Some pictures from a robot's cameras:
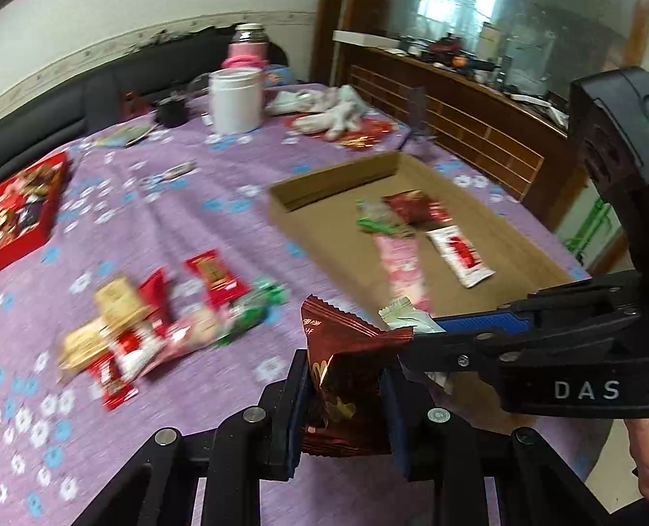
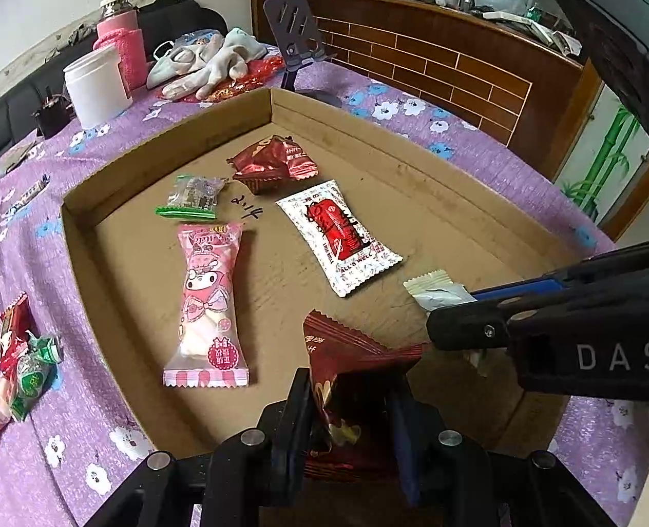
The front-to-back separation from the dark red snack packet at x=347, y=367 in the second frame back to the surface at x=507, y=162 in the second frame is 14.0 centimetres.
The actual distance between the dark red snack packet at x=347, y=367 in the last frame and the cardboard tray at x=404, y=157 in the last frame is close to 16.1 centimetres.
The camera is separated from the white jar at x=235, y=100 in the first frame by 40.8 centimetres.
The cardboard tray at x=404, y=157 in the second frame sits 20.5 centimetres from the camera.
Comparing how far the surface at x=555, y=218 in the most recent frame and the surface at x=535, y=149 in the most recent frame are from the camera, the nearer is the surface at x=555, y=218 in the most recent frame.
